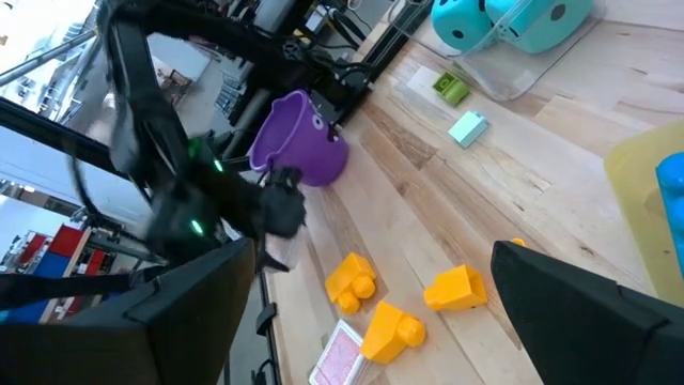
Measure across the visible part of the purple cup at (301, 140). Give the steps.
Real size ≈ 19.1 cm
Opposite edges: (263, 122), (347, 163)
Apparent size = √((347 − 263)² + (163 − 122)²) = 93 px
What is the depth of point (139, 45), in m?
0.401
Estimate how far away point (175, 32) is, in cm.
49.8
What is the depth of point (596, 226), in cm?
30.1
